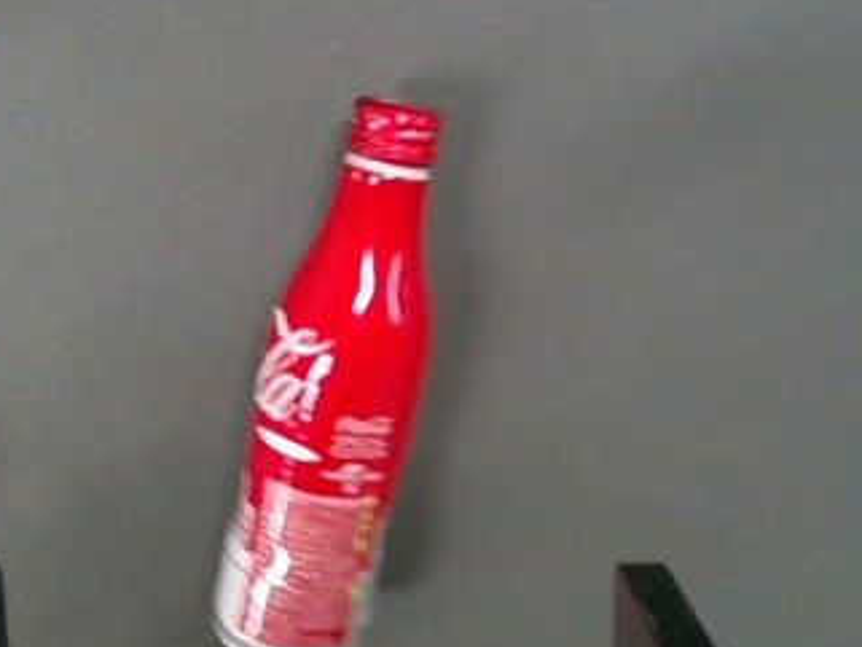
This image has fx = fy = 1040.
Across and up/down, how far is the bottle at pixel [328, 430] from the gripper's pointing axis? Left by 1 mm, down by 24 mm.
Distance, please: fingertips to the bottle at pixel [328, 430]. 146 mm.
